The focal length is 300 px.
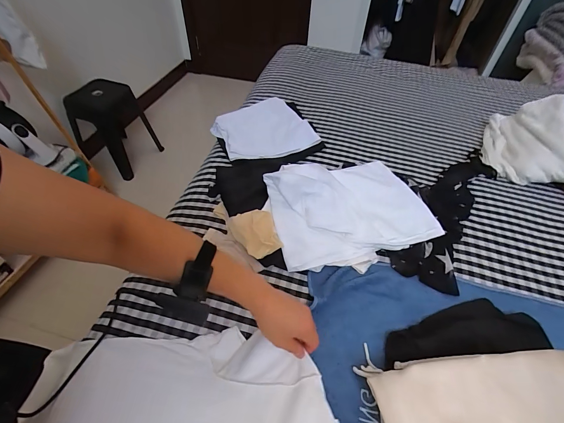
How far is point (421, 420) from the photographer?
1.228 feet

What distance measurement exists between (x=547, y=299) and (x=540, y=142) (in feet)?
1.654

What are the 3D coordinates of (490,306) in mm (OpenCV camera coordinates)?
(397, 181, 561)

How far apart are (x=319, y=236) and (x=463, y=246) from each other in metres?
0.324

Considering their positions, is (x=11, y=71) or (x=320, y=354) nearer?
(x=320, y=354)

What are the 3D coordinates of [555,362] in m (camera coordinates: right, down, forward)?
(0.366, 0.202, 0.395)

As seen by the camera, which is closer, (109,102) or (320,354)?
(320,354)

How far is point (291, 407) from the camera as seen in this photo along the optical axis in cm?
39.9

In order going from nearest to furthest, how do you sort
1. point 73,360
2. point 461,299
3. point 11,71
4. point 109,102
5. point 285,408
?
point 285,408
point 73,360
point 461,299
point 11,71
point 109,102

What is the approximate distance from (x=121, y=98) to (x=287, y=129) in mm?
1144

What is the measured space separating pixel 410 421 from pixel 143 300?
45.0 cm

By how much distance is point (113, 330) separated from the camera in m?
0.502

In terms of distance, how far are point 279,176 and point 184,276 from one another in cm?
31.8

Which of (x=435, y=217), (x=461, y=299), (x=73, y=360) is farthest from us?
(x=435, y=217)

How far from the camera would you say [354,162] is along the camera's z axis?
2.717ft

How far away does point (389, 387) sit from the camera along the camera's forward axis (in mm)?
405

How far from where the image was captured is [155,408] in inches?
15.96

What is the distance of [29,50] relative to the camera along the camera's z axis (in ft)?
3.456

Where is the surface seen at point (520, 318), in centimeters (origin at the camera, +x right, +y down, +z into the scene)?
(43.5, 19.6, 53.9)

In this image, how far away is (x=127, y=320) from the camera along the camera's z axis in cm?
51.5

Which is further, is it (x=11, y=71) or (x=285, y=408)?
(x=11, y=71)

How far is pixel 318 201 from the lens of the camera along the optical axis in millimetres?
617

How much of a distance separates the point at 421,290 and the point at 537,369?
20.5 centimetres
